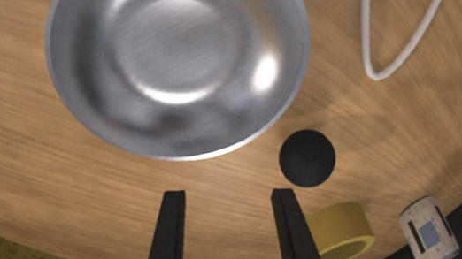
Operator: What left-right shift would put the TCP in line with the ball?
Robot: Right by 0.057 meters.
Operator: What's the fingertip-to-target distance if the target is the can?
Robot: 0.370 meters.
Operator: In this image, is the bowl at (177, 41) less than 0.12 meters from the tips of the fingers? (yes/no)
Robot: Yes.
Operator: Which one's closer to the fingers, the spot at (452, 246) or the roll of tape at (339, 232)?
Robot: The roll of tape.
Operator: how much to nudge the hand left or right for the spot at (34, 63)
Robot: Left by 0.118 meters.
